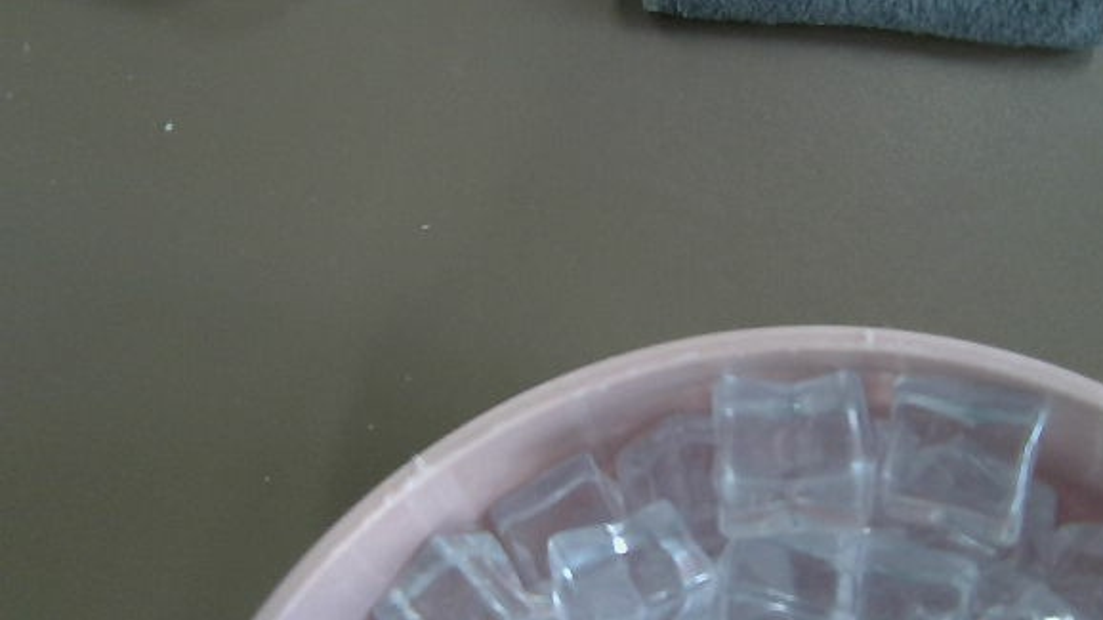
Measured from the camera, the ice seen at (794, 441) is 14.4 cm away.
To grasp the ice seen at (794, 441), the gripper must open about 2.5 cm.
